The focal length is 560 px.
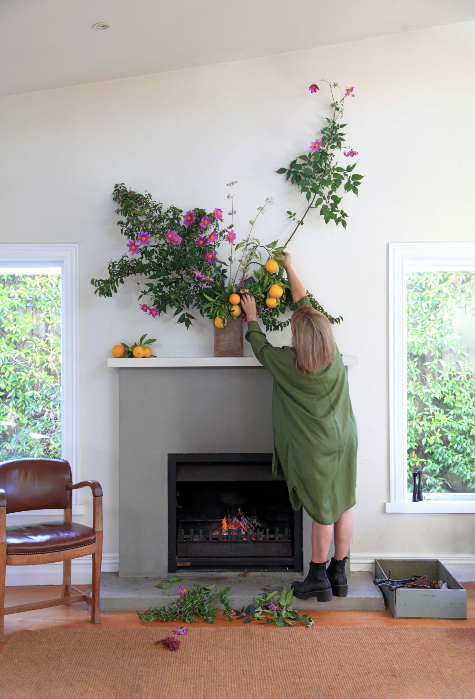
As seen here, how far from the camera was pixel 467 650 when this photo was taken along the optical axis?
249 centimetres

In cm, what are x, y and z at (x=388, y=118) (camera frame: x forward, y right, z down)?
(328, 88, -134)

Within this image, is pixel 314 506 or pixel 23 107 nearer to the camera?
pixel 314 506

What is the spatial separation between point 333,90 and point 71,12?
151cm

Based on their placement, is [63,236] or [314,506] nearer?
[314,506]

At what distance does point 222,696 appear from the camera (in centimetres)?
214

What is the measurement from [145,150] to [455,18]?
1.89 metres

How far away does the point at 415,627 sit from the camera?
270 centimetres

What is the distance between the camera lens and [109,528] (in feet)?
10.7

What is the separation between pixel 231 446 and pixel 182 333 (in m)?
0.70

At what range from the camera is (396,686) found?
2.21 metres

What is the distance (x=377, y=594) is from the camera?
2.92 metres

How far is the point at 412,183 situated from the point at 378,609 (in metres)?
2.34

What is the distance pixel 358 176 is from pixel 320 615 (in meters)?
2.33

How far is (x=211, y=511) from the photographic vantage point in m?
3.29

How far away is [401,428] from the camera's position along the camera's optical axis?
329 centimetres

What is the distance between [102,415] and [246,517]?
102cm

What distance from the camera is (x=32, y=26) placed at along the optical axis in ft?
8.26

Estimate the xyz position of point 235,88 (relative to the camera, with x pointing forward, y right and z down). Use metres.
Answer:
(3.25, -0.01, -1.50)

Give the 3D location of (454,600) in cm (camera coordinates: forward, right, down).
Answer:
(279, 107, 124)
